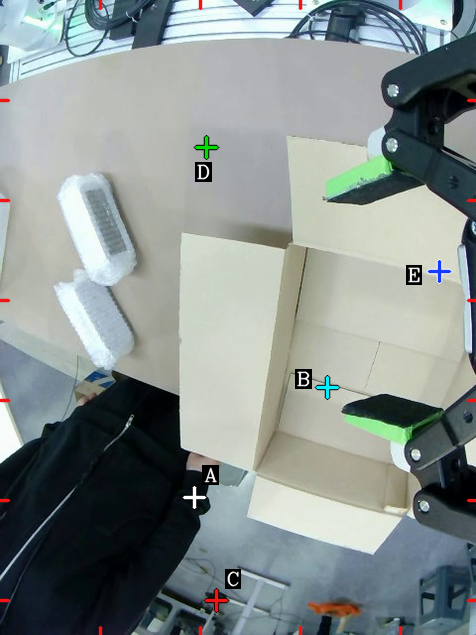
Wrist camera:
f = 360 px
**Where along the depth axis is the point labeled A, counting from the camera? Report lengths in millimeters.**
756 mm

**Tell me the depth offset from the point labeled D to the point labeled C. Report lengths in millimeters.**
2749 mm

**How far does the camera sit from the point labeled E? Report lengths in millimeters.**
315 mm

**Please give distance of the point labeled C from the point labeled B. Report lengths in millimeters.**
4142 mm

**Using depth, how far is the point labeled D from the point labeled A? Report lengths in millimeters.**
720 mm

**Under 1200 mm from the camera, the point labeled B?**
yep

